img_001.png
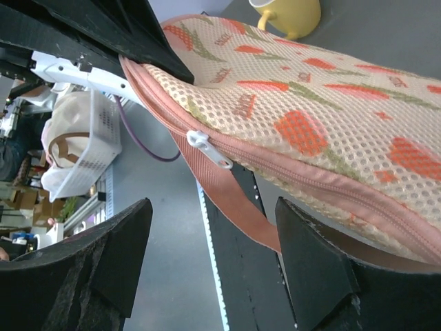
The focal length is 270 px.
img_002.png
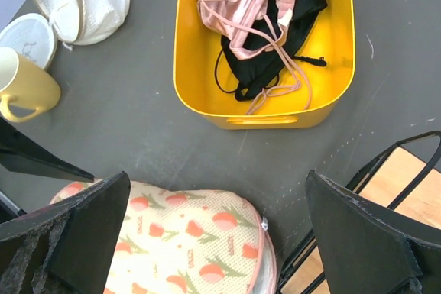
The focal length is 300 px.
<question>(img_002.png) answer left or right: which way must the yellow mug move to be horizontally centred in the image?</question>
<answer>right</answer>
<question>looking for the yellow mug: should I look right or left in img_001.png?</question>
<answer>right</answer>
